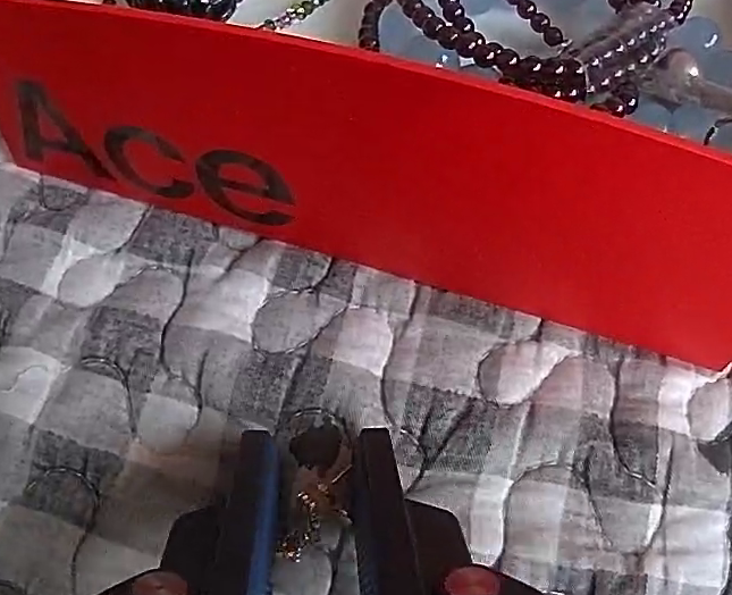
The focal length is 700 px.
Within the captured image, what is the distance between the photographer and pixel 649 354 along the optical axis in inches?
5.53

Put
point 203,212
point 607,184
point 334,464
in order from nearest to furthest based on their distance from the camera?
point 607,184 < point 334,464 < point 203,212

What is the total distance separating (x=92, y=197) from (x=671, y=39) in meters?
0.137

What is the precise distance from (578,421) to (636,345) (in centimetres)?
2.3

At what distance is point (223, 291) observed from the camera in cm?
14.5

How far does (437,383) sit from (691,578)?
64 millimetres

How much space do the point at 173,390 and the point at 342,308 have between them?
1.52 inches

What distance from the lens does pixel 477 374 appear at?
138 millimetres

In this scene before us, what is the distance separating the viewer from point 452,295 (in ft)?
0.481

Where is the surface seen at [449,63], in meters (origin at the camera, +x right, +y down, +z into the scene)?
(0.015, -0.041, 0.116)

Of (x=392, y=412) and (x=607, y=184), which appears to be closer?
(x=607, y=184)

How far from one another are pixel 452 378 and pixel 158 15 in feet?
0.286

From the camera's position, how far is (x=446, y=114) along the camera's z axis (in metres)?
0.105

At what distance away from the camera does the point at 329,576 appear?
0.115 meters

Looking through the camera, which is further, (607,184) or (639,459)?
(639,459)

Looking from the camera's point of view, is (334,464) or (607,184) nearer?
(607,184)

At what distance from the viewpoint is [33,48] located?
4.76 inches

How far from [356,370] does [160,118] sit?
6.3 centimetres

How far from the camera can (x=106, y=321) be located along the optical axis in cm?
14.0

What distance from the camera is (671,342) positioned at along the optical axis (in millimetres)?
136

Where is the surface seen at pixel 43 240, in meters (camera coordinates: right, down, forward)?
(-0.075, -0.013, 0.149)

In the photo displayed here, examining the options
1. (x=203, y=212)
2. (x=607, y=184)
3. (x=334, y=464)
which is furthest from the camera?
(x=203, y=212)

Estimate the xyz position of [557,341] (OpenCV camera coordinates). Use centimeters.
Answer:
(4.0, 0.9, 14.2)
